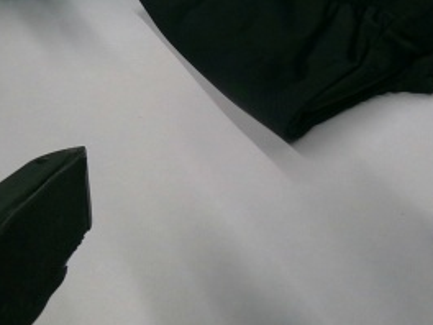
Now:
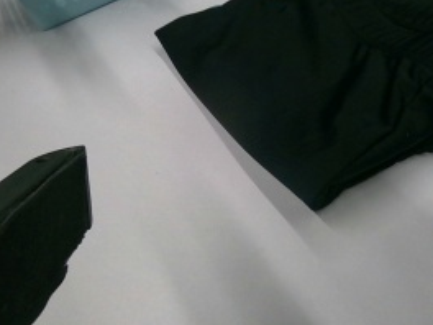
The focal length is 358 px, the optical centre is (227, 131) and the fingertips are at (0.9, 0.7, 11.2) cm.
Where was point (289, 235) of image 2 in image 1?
[265, 164]
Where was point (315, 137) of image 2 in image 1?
[287, 74]
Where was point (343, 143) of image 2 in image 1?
[314, 78]
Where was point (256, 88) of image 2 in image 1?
[233, 41]
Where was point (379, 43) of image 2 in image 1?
out of view
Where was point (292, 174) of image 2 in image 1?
[267, 107]
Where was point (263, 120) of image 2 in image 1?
[239, 66]
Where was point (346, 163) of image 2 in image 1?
[316, 93]
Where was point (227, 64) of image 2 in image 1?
[206, 21]
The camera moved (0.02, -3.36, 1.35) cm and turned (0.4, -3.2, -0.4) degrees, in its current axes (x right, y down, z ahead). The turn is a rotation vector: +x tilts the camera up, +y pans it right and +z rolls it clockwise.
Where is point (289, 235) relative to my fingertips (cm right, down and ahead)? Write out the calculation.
In image 1: (265, 164)
Lens distortion: small
Corrected for the turn = (265, 164) rotated by (-0.4, 3.2, 0.4) degrees = (285, 167)
Shift in y = 167 - 235 = -68 px
Pixels from centre = 167 - 131 = 36 px
Depth = (focal length × move down - pixels from centre × move ahead) / shift = (358 × (-3.36) - 36 × 1.35) / (-68) = (-1202.88 - 48.6) / (-68) = -1251.48 / (-68) = 18.4 cm
Right of the camera = (x - centre x) × depth / focal length = (289 - 227) × 18.4 / 358 = 3.2 cm
Down from the camera = (y - centre y) × depth / focal length = (235 - 131) × 18.4 / 358 = 5.3 cm
Offset = (right, down, depth) - fingertips = (3.2, 5.3, 18.4) - (0.9, 0.7, 11.2) = (2.3, 4.6, 7.2) cm
Is that point where the fingertips would close? no
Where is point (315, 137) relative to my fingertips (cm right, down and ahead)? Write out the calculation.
In image 1: (287, 74)
Lens distortion: small
Corrected for the turn = (287, 74) rotated by (-0.4, 3.2, 0.4) degrees = (308, 76)
Shift in y = 76 - 137 = -61 px
Pixels from centre = 76 - 131 = -55 px
Depth = (focal length × move down - pixels from centre × move ahead) / shift = (358 × (-3.36) - (-55) × 1.35) / (-61) = (-1202.88 - (-74.25)) / (-61) = -1128.63 / (-61) = 18.5 cm
Right of the camera = (x - centre x) × depth / focal length = (315 - 227) × 18.5 / 358 = 4.5 cm
Down from the camera = (y - centre y) × depth / focal length = (137 - 131) × 18.5 / 358 = 0.3 cm
Offset = (right, down, depth) - fingertips = (4.5, 0.3, 18.5) - (0.9, 0.7, 11.2) = (3.6, -0.4, 7.3) cm
Is that point where the fingertips would close? no
